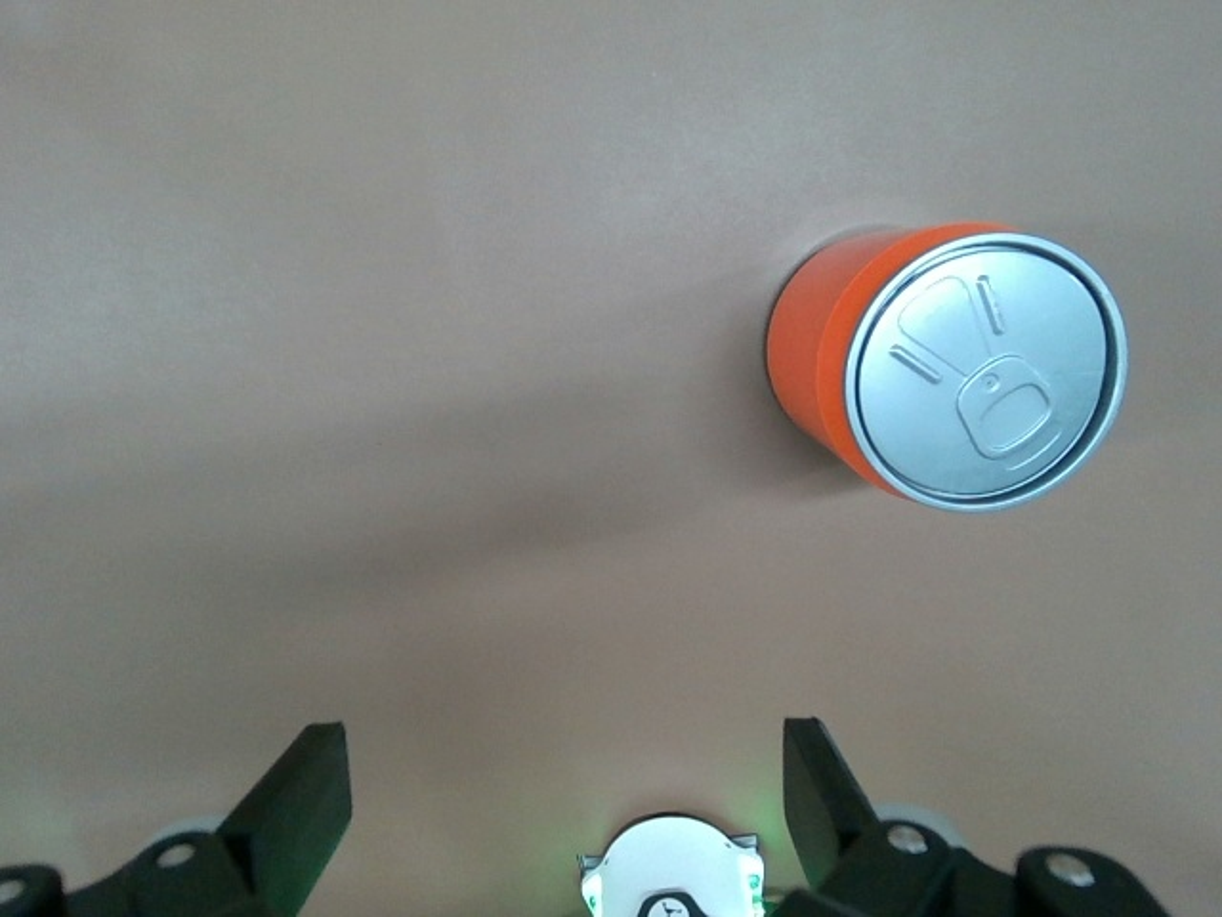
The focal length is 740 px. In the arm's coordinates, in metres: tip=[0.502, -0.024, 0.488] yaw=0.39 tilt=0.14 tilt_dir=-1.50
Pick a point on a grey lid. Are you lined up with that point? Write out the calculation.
Grey lid: pixel (984, 367)
Spot straight below the gripper: (621, 393)
Offset right in the picture: about 0.215 m
Offset up in the picture: about 0.045 m
Picture right, in the arm's axes = (cos(yaw), sin(yaw)) = (cos(0.39), sin(0.39)) = (0.925, 0.380)
Picture up, in the arm's axes = (-sin(yaw), cos(yaw)) = (-0.380, 0.925)
Move = offset right * picture right + offset up * picture up = 0.215 * (0.925, 0.380) + 0.045 * (-0.380, 0.925) = (0.182, 0.123) m
Target = tip + move = (0.502, -0.024) + (0.182, 0.123) = (0.684, 0.099) m
Length of the move = sqrt(0.182^2 + 0.123^2) = 0.220 m
Lined up (within 0.02 m)? 0.220 >= 0.02, so no
